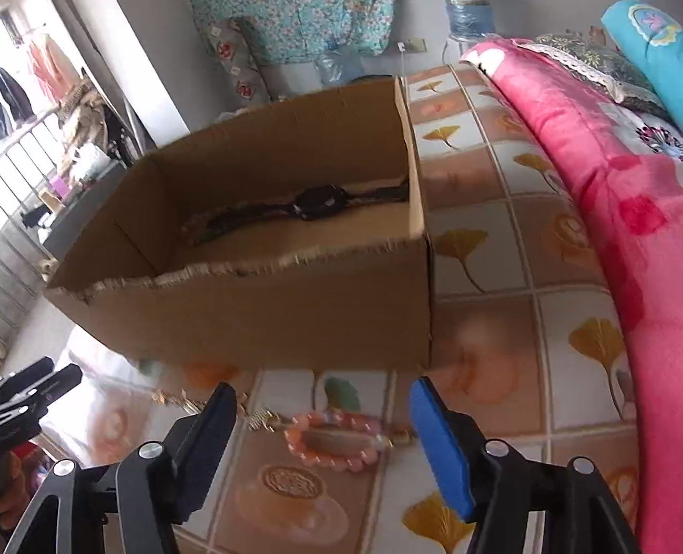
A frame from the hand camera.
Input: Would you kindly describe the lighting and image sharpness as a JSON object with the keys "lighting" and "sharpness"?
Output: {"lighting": "daylight, brightest at the upper left", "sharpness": "somewhat soft"}
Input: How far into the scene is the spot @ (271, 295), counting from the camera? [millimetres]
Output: approx. 147 mm
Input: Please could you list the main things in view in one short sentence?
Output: In view are an open box with a dark watch inside, a pink beaded bracelet, a gold-coloured chain, a patterned tabletop, pink bedding, water bottles and black gripper fingers.
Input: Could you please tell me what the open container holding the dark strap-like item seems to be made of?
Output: Brown cardboard
